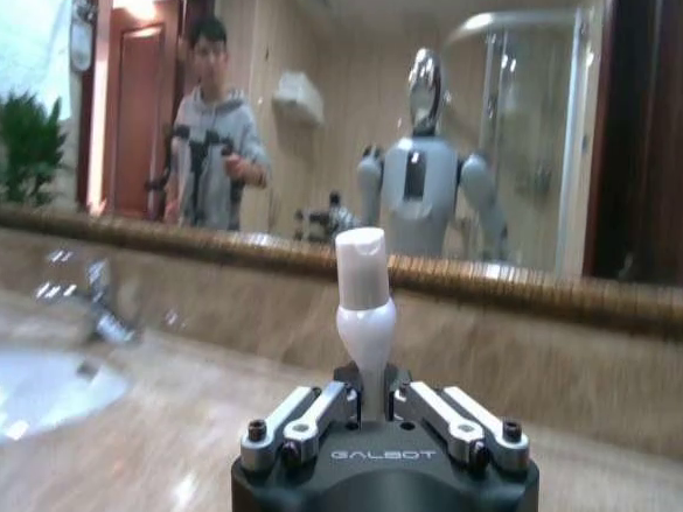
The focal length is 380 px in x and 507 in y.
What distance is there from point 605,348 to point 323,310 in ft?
1.396

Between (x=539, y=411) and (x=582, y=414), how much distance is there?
0.054m

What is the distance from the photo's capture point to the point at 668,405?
49.4cm

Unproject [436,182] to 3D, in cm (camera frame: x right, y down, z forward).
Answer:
(34.3, -20.0, 137.8)

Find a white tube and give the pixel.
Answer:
(361,306)

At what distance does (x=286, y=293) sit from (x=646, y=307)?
54.2 centimetres

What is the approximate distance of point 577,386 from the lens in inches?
20.91

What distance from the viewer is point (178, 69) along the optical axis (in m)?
2.412

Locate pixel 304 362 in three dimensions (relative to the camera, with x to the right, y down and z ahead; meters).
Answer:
(-0.066, 0.141, 0.679)

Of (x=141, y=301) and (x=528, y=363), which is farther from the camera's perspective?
(x=141, y=301)

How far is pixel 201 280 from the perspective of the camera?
75.8cm

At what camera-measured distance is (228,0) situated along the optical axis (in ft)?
8.295

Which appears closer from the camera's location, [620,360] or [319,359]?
[620,360]

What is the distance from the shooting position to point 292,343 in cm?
68.8

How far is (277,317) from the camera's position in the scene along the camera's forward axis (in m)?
0.699

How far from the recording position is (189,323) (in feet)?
2.515

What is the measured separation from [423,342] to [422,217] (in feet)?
2.680
